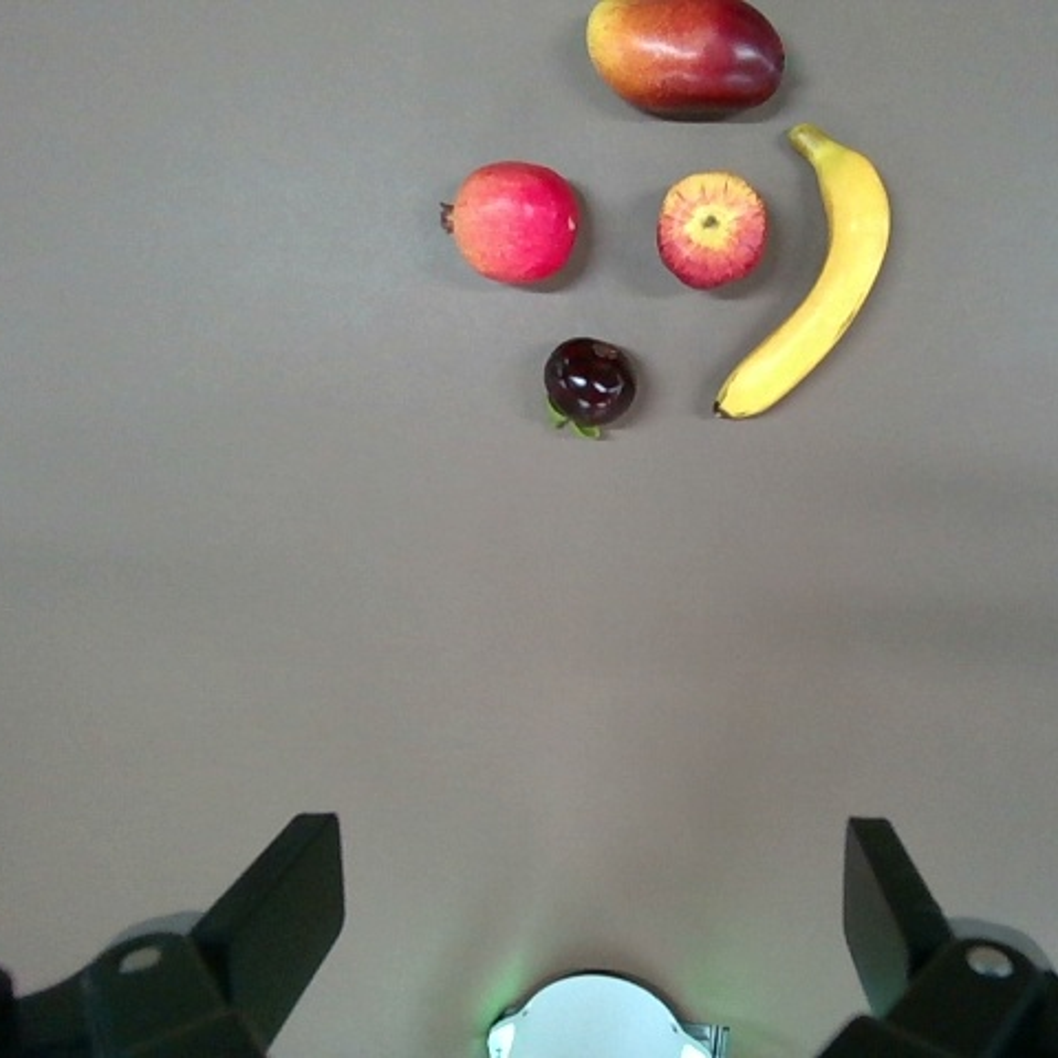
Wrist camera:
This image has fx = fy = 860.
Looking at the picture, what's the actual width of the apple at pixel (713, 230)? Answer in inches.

Maybe 2.6 in.

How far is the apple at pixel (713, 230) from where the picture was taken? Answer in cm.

Close to 51.5 cm.

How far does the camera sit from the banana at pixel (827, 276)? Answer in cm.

About 54.0 cm.

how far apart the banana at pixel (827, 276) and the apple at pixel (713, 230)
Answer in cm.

Best guess: 8.1 cm.

